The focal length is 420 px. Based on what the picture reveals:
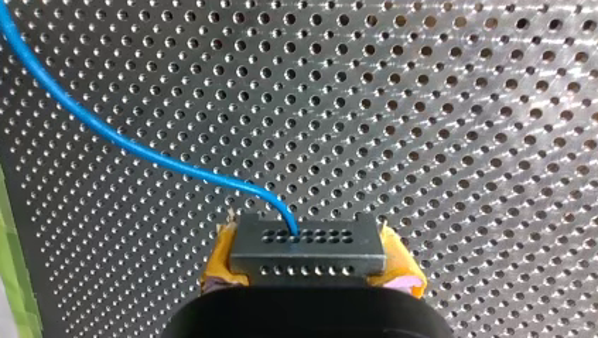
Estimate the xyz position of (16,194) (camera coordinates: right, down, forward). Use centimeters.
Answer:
(-30.3, 2.7, 45.8)

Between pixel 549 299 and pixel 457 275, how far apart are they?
77 mm

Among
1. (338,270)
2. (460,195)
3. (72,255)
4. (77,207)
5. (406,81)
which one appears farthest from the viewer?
(72,255)

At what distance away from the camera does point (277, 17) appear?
322mm

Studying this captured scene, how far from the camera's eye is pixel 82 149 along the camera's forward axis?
413 mm

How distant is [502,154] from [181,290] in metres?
0.340

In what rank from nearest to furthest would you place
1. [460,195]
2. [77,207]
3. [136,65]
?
[460,195]
[136,65]
[77,207]

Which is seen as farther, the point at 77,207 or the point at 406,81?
the point at 77,207

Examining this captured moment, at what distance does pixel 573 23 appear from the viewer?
0.913 ft

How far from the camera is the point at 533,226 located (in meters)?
0.337

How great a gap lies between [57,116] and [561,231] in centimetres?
45.3

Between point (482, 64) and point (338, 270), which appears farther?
point (482, 64)

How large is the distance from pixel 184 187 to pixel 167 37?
0.134m

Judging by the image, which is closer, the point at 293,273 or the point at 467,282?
the point at 293,273

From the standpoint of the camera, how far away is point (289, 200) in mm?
380

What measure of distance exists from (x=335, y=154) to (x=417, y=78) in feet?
0.286

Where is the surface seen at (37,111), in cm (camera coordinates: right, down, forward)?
(-24.8, -5.5, 40.8)

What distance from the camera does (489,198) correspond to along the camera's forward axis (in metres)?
0.337

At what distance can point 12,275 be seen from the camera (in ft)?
1.682

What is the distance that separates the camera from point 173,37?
0.347 m

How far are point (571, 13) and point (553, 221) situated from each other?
0.503 ft

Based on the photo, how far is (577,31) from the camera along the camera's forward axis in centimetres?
27.9

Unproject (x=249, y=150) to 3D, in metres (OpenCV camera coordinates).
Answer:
(-0.043, -0.016, 0.370)
